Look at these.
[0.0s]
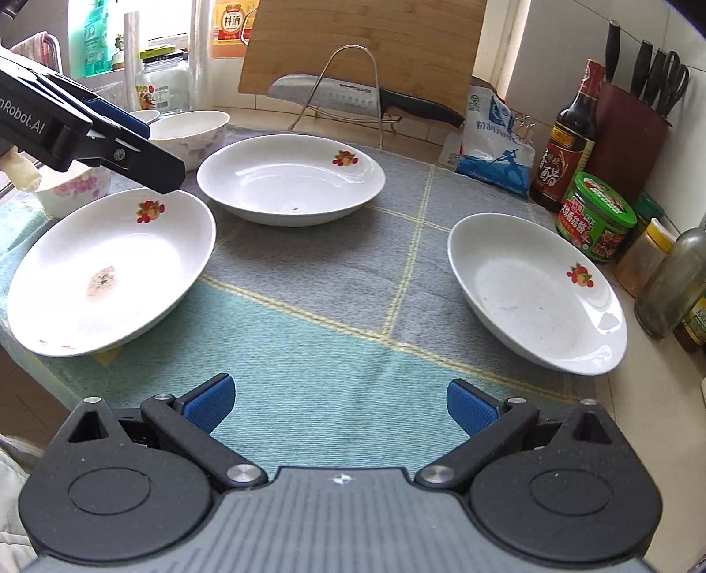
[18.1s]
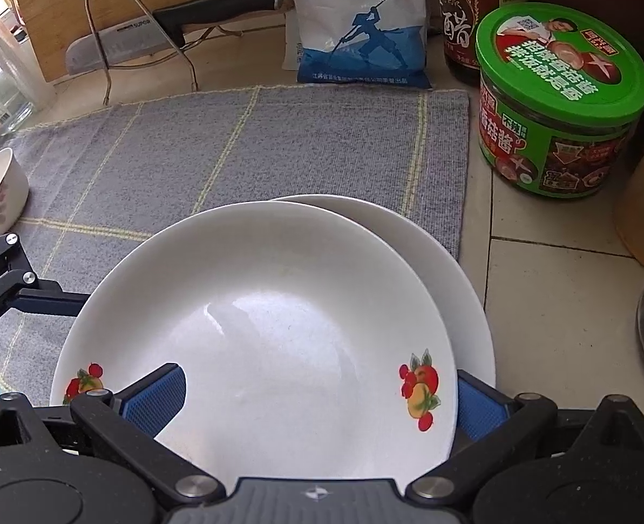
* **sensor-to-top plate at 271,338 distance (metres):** 0.153
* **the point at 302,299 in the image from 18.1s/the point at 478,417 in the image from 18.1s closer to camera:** point at 478,417 in the image from 18.1s
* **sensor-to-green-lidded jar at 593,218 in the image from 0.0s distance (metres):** 0.297
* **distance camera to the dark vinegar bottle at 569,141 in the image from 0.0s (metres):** 0.324
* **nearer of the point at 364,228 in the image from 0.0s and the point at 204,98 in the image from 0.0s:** point at 364,228 in the image from 0.0s
